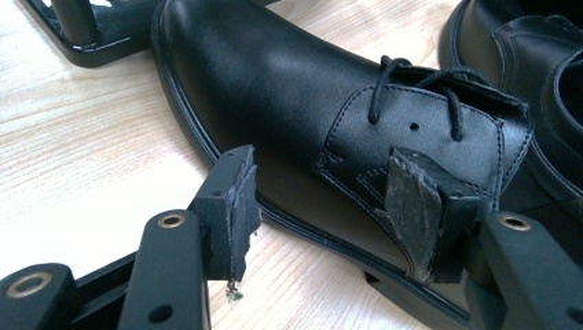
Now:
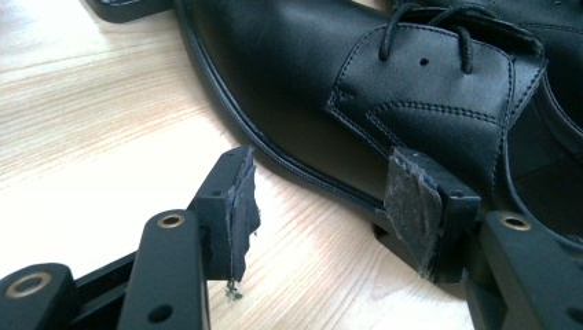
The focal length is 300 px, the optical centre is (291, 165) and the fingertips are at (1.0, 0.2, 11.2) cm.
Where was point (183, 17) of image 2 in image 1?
[162, 62]
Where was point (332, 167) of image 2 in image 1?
[322, 222]
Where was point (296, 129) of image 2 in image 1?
[284, 186]
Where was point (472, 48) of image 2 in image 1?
[461, 115]
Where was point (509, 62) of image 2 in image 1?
[497, 128]
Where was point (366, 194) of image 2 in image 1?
[356, 247]
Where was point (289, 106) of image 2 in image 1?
[277, 163]
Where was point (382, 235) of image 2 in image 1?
[373, 281]
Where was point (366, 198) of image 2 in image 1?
[356, 250]
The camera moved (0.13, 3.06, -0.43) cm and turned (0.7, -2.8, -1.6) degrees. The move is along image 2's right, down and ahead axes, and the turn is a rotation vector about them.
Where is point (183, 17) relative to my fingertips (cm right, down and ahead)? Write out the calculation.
In image 1: (162, 62)
Lens distortion: small
Corrected for the turn = (162, 62) rotated by (-0.7, 2.8, 1.6) degrees = (182, 65)
Parallax in y = 65 - 17 = 48 px
Pixels from centre = 65 - 165 = -100 px
Depth = (focal length * move down - pixels from centre * move ahead) / parallax = (300 * 3.06 - (-100) * (-0.43)) / 48 = (918 - 43) / 48 = 875 / 48 = 18.2 cm
Right of the camera = (x - centre x) * depth / focal length = (183 - 291) * 18.2 / 300 = -6.6 cm
Down from the camera = (y - centre y) * depth / focal length = (17 - 165) * 18.2 / 300 = -9.0 cm
From the fingertips = (right, down, depth) - fingertips = (-6.6, -9.0, 18.2) - (1.0, 0.2, 11.2) = (-7.6, -9.2, 7.0) cm
Is that point where the fingertips would close? no
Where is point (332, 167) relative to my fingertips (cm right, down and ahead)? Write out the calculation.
In image 1: (322, 222)
Lens distortion: small
Corrected for the turn = (322, 222) rotated by (-0.7, 2.8, 1.6) degrees = (335, 227)
Parallax in y = 227 - 167 = 60 px
Pixels from centre = 227 - 165 = 62 px
Depth = (focal length * move down - pixels from centre * move ahead) / parallax = (300 * 3.06 - 62 * (-0.43)) / 60 = (918 - (-26.66)) / 60 = 944.66 / 60 = 15.7 cm
Right of the camera = (x - centre x) * depth / focal length = (332 - 291) * 15.7 / 300 = 2.1 cm
Down from the camera = (y - centre y) * depth / focal length = (167 - 165) * 15.7 / 300 = 0.1 cm
From the fingertips = (right, down, depth) - fingertips = (2.1, 0.1, 15.7) - (1.0, 0.2, 11.2) = (1.1, -0.1, 4.5) cm
Is that point where the fingertips would close? no
